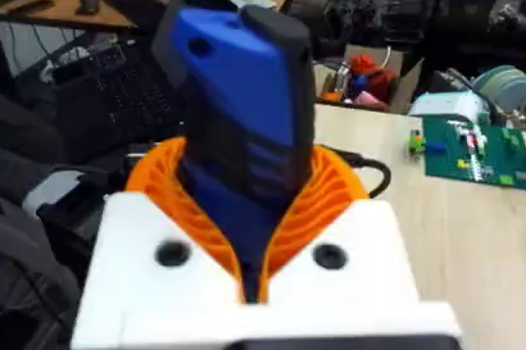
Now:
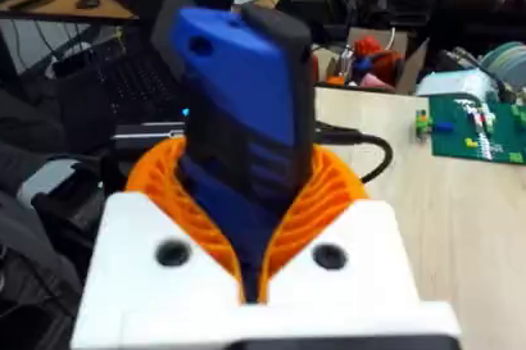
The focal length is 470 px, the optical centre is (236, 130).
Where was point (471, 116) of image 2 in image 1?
[463, 137]
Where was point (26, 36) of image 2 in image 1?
[22, 39]
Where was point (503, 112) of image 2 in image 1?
[494, 134]
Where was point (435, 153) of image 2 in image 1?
[428, 173]
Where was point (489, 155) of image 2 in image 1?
[480, 177]
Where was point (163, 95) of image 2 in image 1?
[162, 106]
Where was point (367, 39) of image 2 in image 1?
[363, 56]
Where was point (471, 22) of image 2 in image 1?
[464, 42]
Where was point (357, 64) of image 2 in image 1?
[352, 82]
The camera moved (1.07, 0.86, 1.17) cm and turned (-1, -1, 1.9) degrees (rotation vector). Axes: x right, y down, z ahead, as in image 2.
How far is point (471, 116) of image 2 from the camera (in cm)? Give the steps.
Same point in image 1: (463, 137)
Lens distortion: small
Without the rotation = (463, 137) rotated by (1, 1, -1.9) degrees = (473, 121)
Parallax in y = 121 - 116 = 5 px, too small to triangulate
Estimated depth ≈ 77.4 cm
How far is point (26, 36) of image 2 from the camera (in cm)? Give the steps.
Same point in image 1: (22, 39)
Lens distortion: small
Without the rotation = (22, 39) rotated by (1, 1, -1.9) degrees = (28, 38)
Parallax in x = 28 - 26 = 2 px, too small to triangulate
Estimated depth ≈ 273.6 cm
